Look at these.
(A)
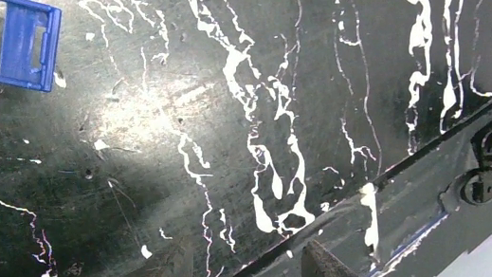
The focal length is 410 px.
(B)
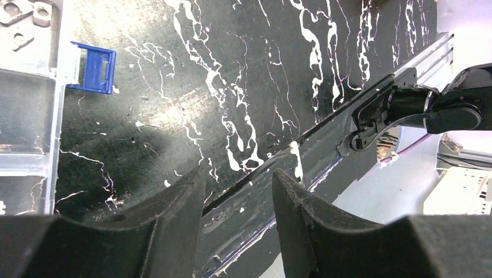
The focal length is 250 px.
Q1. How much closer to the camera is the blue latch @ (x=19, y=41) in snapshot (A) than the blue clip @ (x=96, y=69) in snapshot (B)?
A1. 2.2 cm.

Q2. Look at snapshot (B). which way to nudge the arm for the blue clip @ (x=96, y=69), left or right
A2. Left.

